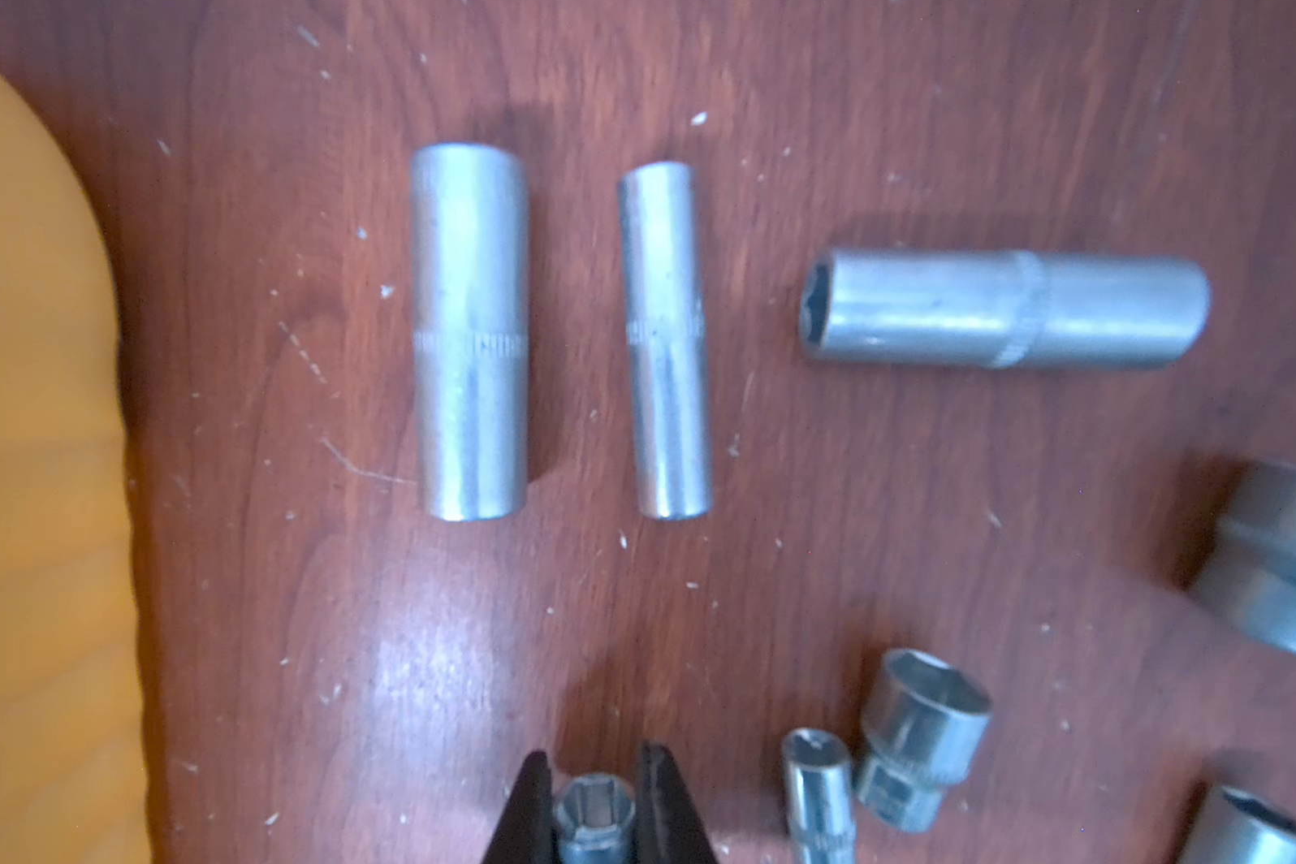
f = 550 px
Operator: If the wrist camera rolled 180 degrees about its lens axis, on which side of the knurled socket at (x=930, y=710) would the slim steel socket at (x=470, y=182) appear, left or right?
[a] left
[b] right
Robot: b
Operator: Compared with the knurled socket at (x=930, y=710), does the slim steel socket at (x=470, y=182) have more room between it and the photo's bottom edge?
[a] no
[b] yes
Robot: b
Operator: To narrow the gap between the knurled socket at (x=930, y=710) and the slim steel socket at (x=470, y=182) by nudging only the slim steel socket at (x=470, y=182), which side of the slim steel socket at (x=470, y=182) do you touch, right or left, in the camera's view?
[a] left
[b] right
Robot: a
